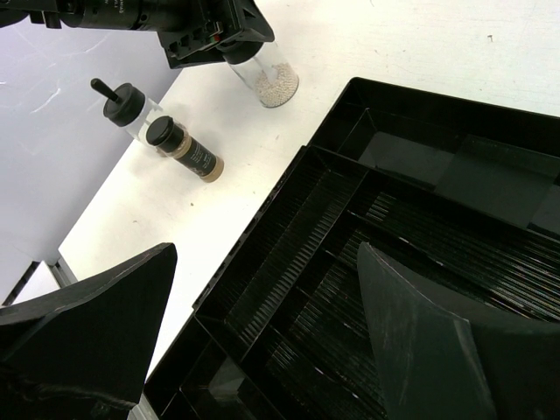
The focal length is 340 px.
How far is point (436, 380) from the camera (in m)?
0.08
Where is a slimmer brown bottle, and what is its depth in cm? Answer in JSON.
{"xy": [166, 135], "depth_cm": 40.4}
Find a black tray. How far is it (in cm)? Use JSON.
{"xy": [273, 345], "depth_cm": 32.5}
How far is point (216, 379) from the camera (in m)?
0.36
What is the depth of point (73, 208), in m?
0.65
